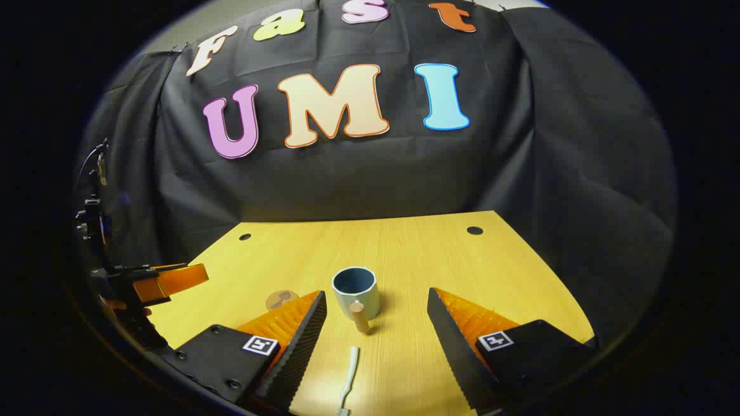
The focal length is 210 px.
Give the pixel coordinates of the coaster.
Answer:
(282, 299)

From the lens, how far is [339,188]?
2.393ft

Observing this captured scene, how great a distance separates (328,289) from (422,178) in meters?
0.507

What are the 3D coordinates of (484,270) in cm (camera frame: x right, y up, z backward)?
(25.0, -15.6, -37.7)

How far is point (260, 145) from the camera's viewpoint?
2.165 feet

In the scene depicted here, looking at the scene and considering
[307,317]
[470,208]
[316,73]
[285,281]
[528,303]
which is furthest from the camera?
[470,208]

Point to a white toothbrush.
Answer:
(350, 378)

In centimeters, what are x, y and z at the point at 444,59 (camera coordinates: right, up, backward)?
(26.7, 61.6, -51.3)

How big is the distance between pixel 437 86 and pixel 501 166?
1.368 feet

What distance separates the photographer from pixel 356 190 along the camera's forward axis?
0.730 m

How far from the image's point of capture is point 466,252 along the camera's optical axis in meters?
0.451

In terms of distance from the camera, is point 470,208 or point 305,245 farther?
point 470,208

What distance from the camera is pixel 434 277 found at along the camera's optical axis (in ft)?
1.293

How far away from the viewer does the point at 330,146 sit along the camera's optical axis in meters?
0.668

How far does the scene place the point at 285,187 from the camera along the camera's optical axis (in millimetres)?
737

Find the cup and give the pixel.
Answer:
[355, 291]

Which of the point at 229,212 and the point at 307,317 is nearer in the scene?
the point at 307,317

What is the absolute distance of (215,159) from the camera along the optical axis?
0.666 m

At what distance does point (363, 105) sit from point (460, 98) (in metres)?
0.345

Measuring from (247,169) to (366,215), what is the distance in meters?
0.525
